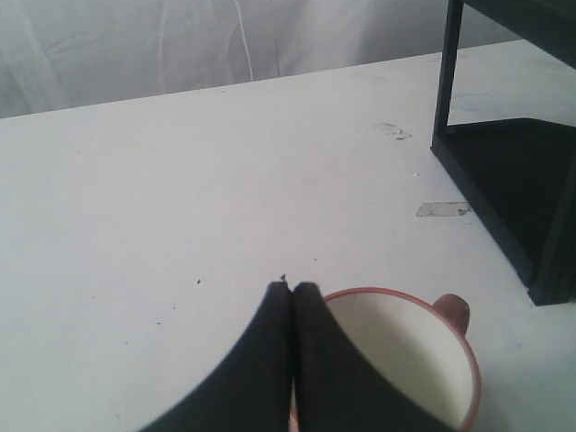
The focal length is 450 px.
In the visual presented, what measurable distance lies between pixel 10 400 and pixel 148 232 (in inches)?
6.82

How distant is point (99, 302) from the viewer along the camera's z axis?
1.157ft

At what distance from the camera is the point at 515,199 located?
38.1 cm

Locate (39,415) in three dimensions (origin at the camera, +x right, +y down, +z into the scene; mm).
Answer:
(-148, 119, 277)

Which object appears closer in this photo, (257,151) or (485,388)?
(485,388)

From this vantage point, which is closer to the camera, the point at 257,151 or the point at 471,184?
the point at 471,184

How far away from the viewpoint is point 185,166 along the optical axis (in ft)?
1.725

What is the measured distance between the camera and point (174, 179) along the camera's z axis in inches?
19.81

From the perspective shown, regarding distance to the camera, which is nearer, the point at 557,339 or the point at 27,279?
the point at 557,339

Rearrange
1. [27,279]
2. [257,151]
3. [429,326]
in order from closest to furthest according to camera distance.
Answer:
[429,326] → [27,279] → [257,151]

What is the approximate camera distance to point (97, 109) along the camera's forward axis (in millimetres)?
714

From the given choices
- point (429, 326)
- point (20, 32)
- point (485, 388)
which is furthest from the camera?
point (20, 32)

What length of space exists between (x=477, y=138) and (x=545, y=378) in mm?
275

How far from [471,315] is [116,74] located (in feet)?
2.187

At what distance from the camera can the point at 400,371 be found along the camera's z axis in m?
0.232

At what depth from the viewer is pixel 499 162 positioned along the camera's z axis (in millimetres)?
433

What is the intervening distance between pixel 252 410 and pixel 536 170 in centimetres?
43.0

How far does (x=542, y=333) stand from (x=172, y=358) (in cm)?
24.0

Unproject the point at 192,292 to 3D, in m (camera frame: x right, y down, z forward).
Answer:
(-0.074, 0.059, 0.353)

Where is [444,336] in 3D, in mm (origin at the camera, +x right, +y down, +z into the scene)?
(69, 53, 204)

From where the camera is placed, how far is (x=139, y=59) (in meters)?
0.733

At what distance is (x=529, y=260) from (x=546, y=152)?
178 mm

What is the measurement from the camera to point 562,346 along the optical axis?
0.289 meters
